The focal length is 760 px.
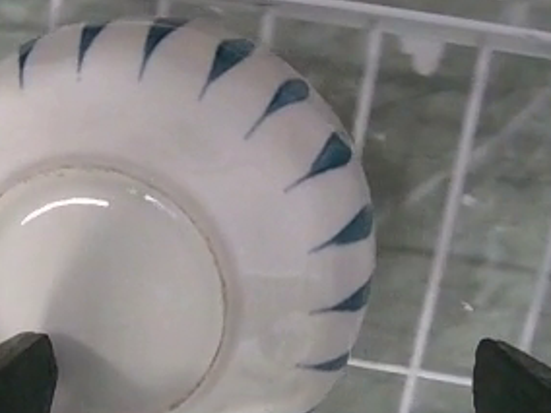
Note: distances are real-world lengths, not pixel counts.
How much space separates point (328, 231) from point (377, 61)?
107 millimetres

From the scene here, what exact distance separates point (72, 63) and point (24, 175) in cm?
2.2

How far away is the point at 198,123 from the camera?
0.131 meters

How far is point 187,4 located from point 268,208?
120mm

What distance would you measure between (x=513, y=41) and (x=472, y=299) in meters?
0.079

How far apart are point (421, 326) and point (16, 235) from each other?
0.467 feet

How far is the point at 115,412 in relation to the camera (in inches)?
5.72

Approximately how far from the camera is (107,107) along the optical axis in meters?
0.132

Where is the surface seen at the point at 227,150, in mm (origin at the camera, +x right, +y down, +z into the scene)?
(-8, -9, 132)

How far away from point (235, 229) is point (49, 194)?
0.034 m

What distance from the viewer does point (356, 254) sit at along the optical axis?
14.0cm

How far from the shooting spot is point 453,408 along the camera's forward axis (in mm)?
244

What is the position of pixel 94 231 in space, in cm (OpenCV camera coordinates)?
(-3.2, 0.5, 13.5)

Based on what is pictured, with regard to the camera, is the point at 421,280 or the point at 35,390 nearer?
the point at 35,390

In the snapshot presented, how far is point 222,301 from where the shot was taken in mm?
134

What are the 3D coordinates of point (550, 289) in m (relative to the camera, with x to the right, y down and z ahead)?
(0.085, 0.026, 0.235)

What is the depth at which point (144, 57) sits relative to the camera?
0.438 feet

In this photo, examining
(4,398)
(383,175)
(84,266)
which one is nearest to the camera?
(4,398)

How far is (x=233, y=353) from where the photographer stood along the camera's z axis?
0.451ft

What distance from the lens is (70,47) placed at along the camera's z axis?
13.6 cm

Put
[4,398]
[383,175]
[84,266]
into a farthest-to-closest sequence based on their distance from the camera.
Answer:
[383,175]
[84,266]
[4,398]

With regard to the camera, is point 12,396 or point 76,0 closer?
point 12,396
